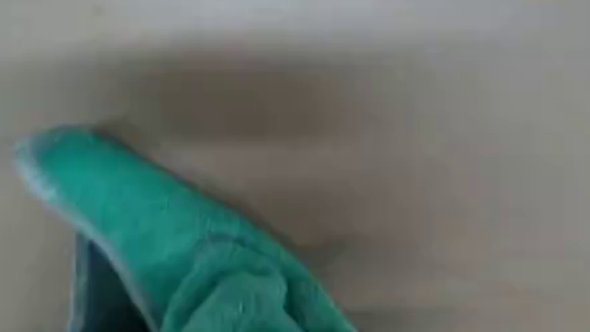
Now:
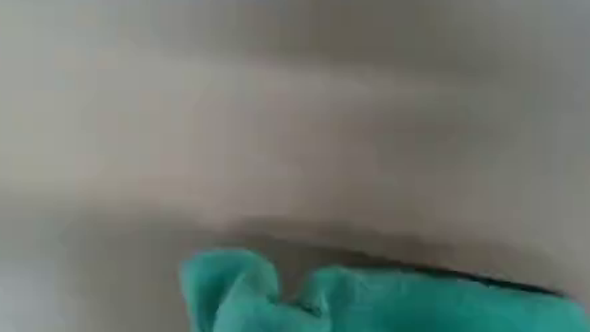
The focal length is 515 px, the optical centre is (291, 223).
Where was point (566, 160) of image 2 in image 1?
out of view
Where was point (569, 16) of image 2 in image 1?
out of view
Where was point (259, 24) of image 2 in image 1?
out of view
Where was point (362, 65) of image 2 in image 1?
out of view
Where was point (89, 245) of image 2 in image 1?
out of view
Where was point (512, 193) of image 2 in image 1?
out of view
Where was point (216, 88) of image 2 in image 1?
out of view
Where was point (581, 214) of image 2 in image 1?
out of view
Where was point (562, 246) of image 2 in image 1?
out of view
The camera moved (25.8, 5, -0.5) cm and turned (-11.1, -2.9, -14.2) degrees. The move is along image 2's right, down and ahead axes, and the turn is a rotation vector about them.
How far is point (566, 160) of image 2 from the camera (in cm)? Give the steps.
Same point in image 1: out of view, so can't triangulate
Depth by eye ≈ 16.8 cm
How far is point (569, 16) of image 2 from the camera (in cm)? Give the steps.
Same point in image 1: out of view, so can't triangulate
Depth by eye ≈ 14.6 cm
